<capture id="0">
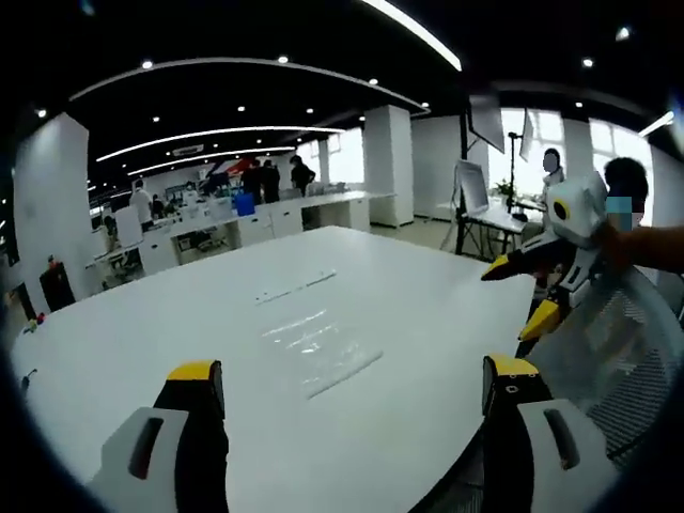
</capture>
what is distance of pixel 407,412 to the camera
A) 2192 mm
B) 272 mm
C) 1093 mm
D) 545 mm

B)

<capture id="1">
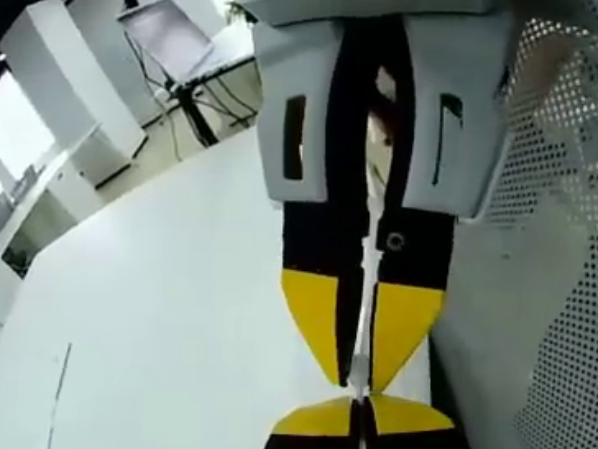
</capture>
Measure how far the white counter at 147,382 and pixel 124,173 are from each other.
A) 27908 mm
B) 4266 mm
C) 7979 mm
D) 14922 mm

B)

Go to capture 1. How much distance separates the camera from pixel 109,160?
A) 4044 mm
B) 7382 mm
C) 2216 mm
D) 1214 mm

A)

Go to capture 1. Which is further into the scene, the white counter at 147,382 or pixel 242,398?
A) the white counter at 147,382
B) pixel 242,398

A)

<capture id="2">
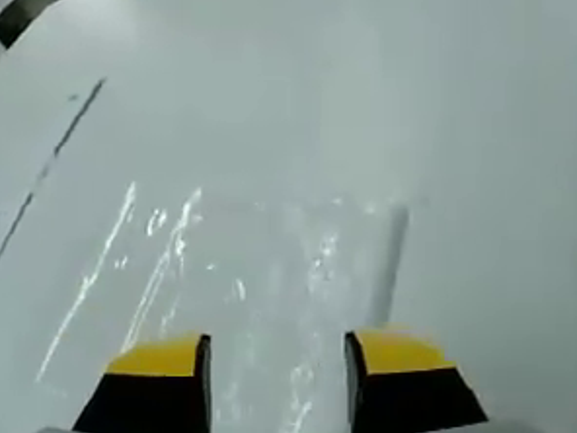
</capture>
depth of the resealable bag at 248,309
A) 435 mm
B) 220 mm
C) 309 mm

B)

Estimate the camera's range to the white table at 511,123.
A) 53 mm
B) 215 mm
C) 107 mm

B)

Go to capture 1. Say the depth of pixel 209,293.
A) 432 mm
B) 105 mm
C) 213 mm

A)

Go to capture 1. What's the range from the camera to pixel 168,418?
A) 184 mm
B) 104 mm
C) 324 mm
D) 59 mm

C)

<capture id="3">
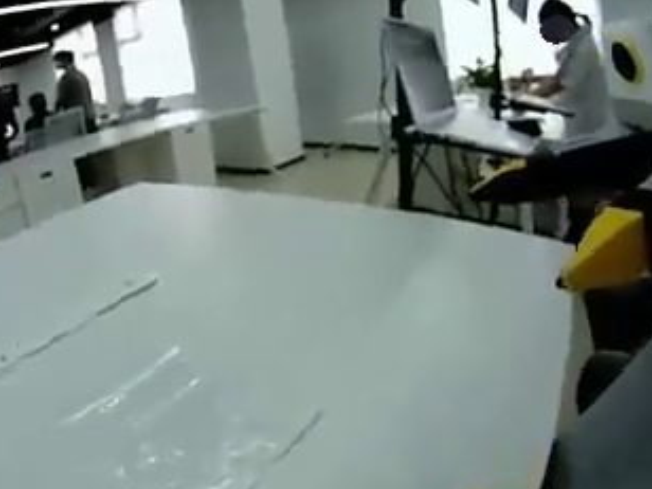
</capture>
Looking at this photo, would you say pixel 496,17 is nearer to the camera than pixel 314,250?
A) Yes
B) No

B)

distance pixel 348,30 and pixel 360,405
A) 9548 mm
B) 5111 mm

B)

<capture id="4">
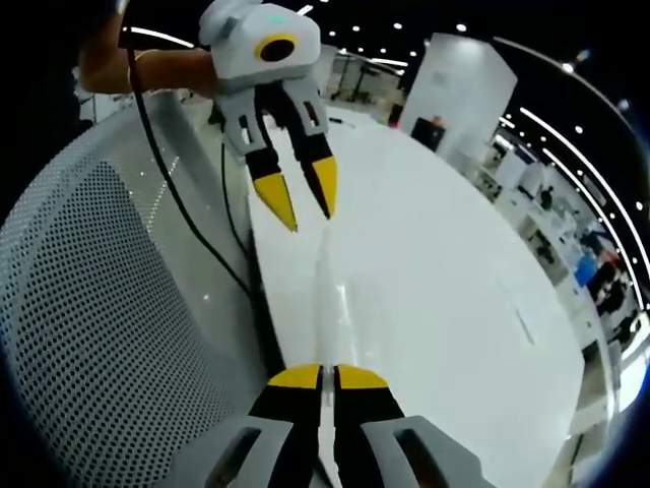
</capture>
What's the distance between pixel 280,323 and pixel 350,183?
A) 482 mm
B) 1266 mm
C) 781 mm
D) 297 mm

A)

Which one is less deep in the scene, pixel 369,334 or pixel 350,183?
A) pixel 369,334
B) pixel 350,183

A)

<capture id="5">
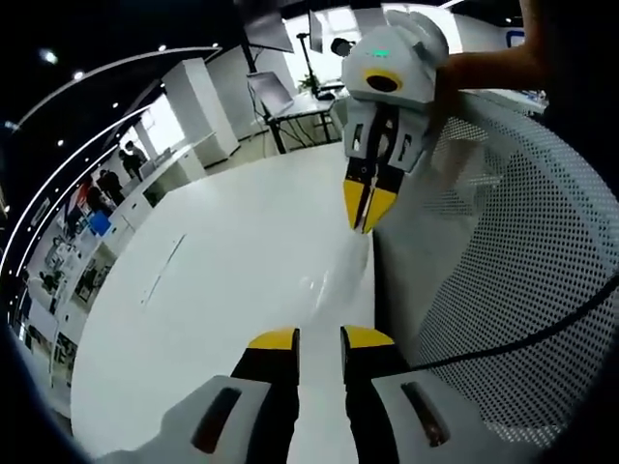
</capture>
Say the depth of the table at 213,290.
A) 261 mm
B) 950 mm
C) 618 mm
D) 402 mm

D)

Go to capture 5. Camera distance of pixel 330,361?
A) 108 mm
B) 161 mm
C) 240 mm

C)

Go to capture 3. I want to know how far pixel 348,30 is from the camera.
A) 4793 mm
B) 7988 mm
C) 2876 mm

A)

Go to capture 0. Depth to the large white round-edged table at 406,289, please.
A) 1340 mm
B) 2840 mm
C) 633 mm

C)

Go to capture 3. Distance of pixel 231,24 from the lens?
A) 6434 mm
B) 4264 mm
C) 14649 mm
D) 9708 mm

B)

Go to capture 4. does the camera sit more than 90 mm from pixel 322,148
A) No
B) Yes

B)

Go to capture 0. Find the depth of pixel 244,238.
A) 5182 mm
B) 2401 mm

B)

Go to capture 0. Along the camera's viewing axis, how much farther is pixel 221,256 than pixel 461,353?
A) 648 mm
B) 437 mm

A)

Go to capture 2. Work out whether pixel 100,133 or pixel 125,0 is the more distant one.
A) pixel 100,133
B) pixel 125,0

B)

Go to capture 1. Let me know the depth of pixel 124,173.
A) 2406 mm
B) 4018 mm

B)

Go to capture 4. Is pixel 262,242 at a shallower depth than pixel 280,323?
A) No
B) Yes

A)

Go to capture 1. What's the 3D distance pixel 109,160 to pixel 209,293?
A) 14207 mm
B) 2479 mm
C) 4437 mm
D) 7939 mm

C)

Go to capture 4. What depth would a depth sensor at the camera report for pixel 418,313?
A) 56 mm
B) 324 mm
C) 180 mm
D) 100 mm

B)

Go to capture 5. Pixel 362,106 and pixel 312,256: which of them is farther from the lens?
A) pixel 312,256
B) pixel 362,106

A)

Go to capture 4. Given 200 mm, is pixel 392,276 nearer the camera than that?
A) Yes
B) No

B)

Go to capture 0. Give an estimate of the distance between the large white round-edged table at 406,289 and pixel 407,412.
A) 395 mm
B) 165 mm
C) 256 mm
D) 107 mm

A)

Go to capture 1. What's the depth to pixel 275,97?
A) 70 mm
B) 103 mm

B)

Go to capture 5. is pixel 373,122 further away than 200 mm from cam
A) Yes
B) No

B)

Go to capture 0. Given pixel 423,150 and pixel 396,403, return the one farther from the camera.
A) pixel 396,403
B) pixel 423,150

B)

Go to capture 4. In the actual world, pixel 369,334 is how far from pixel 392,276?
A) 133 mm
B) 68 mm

A)

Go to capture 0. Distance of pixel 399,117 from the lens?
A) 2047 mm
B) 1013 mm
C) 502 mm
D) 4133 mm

D)

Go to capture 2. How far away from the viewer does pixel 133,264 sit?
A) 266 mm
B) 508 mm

A)

